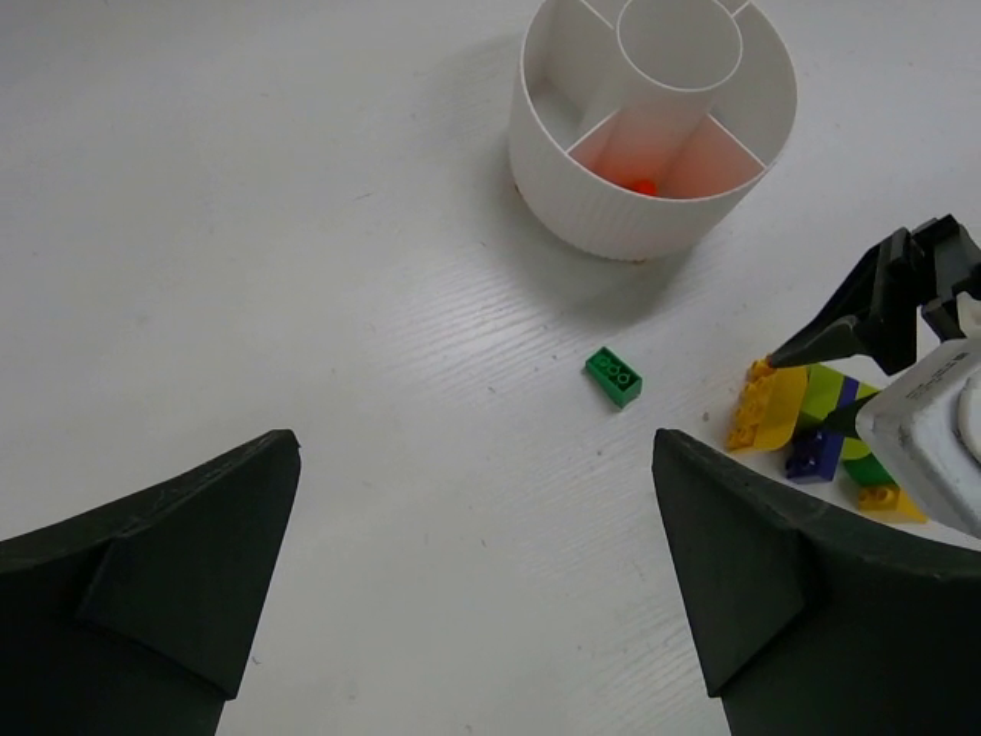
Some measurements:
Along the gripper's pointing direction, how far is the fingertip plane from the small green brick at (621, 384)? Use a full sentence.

In the pointing direction, the distance still to close between the jaws and the small green brick at (621, 384) is 5.3 inches.

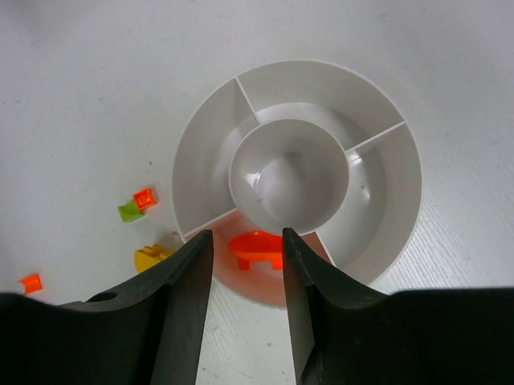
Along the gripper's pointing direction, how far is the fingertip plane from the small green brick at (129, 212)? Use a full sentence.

In the pointing direction, the distance still to close between the jaws and the small green brick at (129, 212) is 3.6 inches.

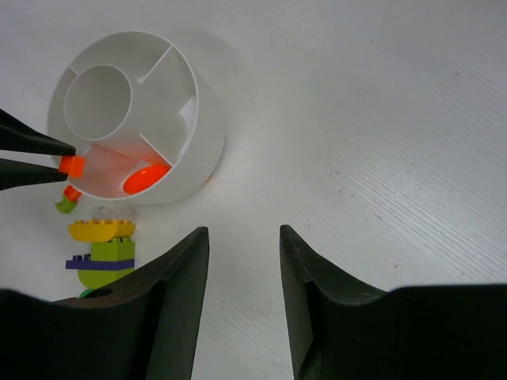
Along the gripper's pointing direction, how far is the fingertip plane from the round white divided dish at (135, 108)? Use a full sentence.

In the pointing direction, the distance still to close between the jaws and the round white divided dish at (135, 108) is 4.7 inches.

